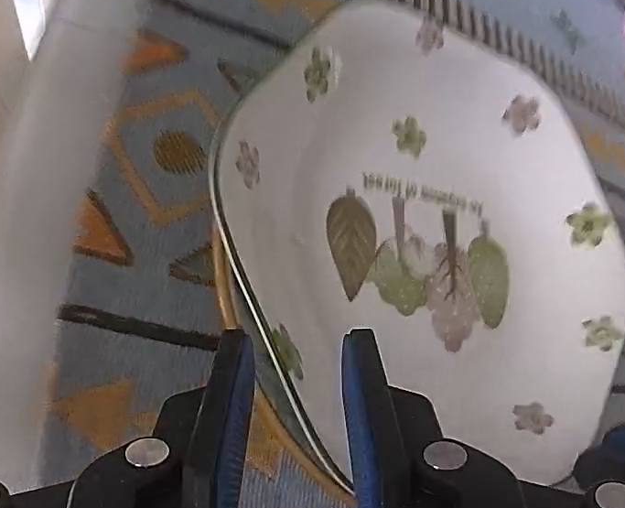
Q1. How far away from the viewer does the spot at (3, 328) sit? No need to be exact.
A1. 151 millimeters

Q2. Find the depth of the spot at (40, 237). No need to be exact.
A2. 164 millimeters

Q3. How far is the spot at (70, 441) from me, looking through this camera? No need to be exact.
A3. 152 millimeters

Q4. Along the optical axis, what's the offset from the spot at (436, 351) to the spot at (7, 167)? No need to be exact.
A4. -43 millimeters

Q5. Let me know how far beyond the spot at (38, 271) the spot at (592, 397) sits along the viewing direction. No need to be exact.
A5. 53 millimeters

